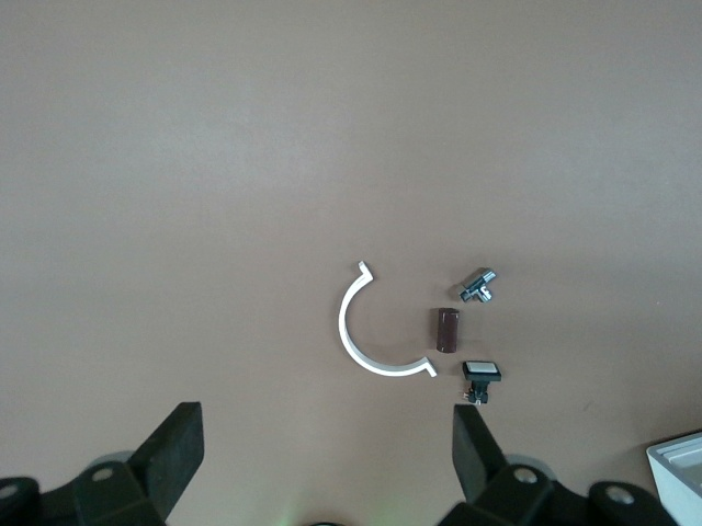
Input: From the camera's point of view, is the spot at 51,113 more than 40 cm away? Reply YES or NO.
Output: YES
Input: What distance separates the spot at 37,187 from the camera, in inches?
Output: 24.7 in
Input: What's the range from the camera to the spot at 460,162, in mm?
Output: 597 mm
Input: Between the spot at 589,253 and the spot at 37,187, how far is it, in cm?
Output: 81.7 cm
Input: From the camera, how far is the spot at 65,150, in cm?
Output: 61.7 cm
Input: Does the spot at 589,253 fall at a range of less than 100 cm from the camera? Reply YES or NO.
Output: YES
